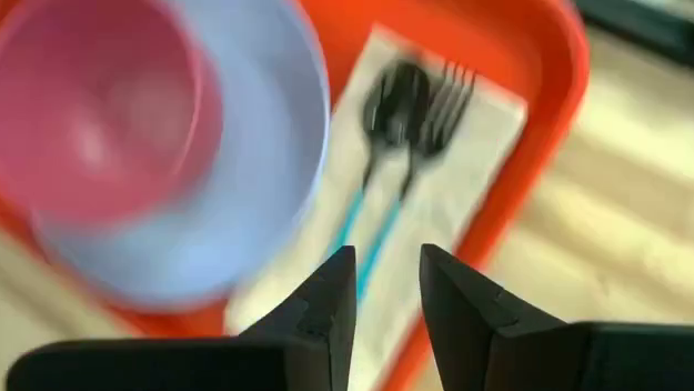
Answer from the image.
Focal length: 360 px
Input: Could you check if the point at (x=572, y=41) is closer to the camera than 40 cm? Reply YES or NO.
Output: YES
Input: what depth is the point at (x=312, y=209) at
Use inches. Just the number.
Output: 10.3
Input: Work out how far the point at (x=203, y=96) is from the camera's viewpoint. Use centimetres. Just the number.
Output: 19.1
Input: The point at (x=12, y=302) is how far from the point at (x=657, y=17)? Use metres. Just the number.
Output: 0.539
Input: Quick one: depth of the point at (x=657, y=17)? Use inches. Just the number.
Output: 8.8
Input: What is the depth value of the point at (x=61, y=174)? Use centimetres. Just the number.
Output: 24.1
